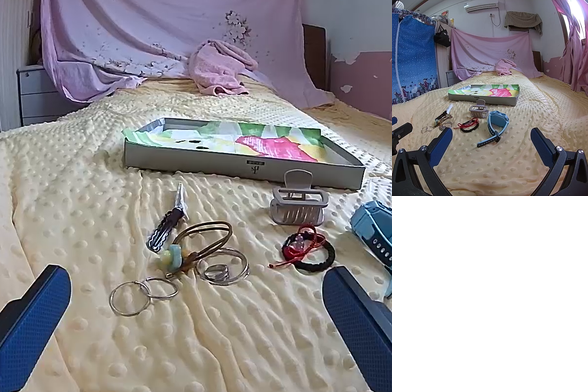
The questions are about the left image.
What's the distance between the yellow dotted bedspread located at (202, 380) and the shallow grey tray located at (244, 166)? Roughly 11.3 in
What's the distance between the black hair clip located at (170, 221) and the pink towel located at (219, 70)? Roughly 49.1 in
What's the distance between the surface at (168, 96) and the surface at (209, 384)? Roughly 44.3 in
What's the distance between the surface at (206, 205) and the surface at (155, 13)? Roughly 66.3 in
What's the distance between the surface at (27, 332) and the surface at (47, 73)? Roughly 62.5 in
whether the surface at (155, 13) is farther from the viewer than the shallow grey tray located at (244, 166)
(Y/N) Y
